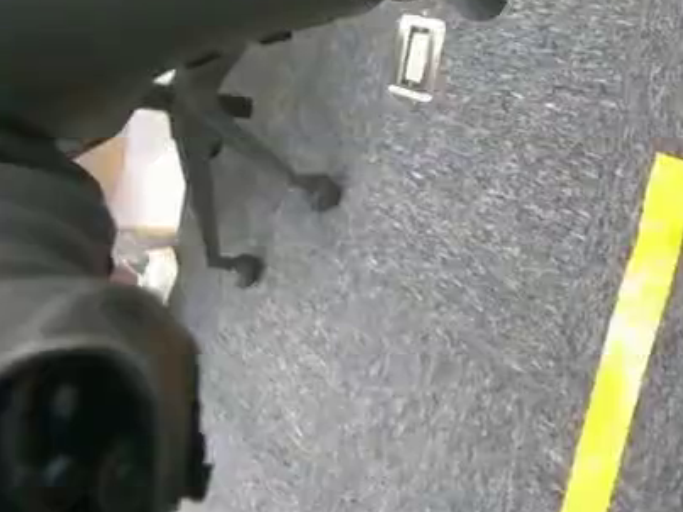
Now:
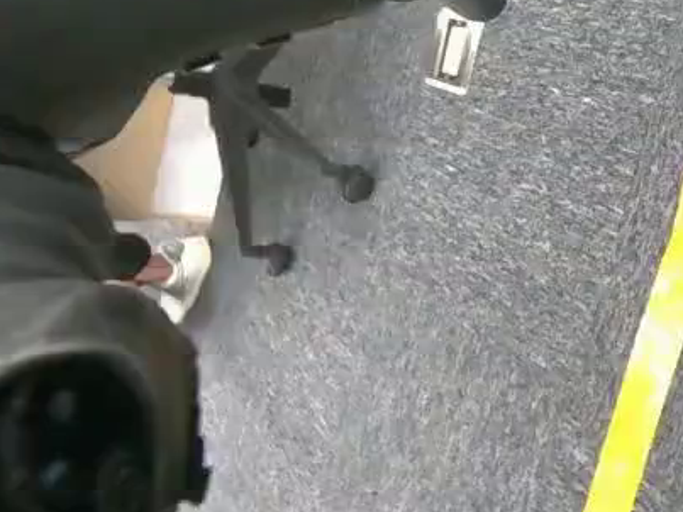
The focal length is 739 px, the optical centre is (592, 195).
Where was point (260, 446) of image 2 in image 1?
[235, 459]
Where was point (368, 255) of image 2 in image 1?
[338, 263]
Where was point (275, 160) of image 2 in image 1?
[238, 170]
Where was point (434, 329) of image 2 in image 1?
[407, 336]
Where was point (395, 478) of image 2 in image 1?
[374, 486]
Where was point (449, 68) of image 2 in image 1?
[413, 75]
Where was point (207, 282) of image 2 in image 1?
[175, 294]
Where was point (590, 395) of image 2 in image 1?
[564, 397]
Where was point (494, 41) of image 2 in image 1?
[456, 47]
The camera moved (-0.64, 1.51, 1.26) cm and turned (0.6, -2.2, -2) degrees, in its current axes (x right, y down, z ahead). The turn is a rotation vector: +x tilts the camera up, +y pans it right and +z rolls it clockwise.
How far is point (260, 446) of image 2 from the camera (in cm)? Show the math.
Same point in image 1: (235, 459)
Lens distortion: small
With the camera's turn undone = (235, 459) rotated by (-0.6, 2.2, 2) degrees = (259, 451)
Parallax in y = 451 - 446 = 5 px, too small to triangulate
Depth ~ 169.8 cm
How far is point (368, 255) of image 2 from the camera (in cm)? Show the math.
Same point in image 1: (338, 263)
Lens distortion: small
With the camera's turn undone = (338, 263) rotated by (-0.6, 2.2, 2) degrees = (367, 262)
Parallax in y = 262 - 255 = 7 px, too small to triangulate
Depth ~ 139.4 cm
